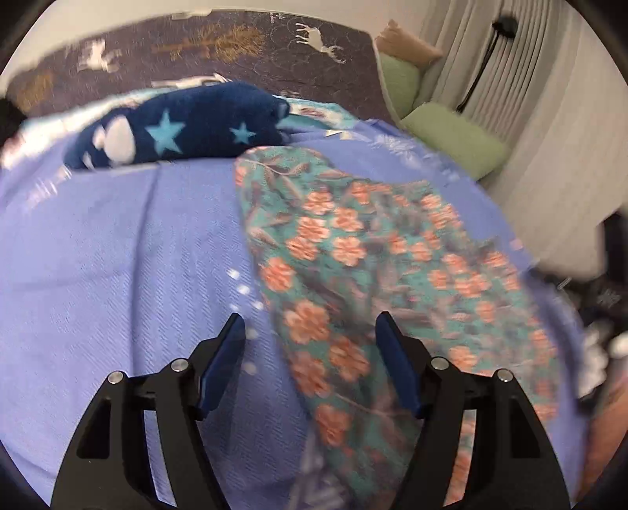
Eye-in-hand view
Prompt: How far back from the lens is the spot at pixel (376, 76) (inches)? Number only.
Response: 35.5

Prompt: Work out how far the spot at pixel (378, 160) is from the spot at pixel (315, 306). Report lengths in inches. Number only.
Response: 11.4

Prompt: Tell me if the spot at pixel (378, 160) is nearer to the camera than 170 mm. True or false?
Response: false

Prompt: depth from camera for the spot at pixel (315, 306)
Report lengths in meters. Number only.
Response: 0.116

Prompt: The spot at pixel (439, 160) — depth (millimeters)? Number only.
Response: 488

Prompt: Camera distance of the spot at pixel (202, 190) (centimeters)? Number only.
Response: 18.4

